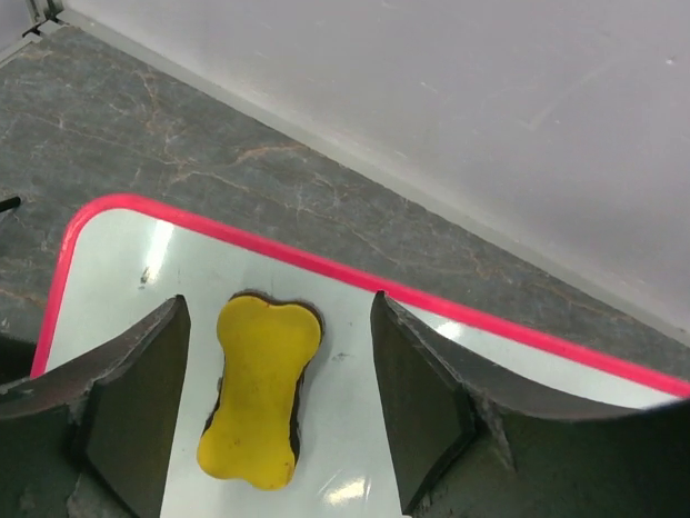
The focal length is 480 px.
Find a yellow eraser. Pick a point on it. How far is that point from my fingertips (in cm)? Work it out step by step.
Where the fingertips would meet: pixel (280, 307), depth ≈ 15.0 cm
Yellow eraser: pixel (259, 387), depth ≈ 17.1 cm
Forward = object depth - fingertip depth = 17.1 - 15.0 = 2.1 cm
Right of the fingertips ≈ -0.8 cm
Down from the fingertips ≈ 3.1 cm
Total distance = sqrt(forward^2 + right^2 + down^2) = sqrt(2.1^2 + (-0.8)^2 + 3.1^2) = 3.8 cm
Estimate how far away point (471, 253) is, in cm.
45.1
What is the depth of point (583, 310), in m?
0.433
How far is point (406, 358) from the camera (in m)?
0.107
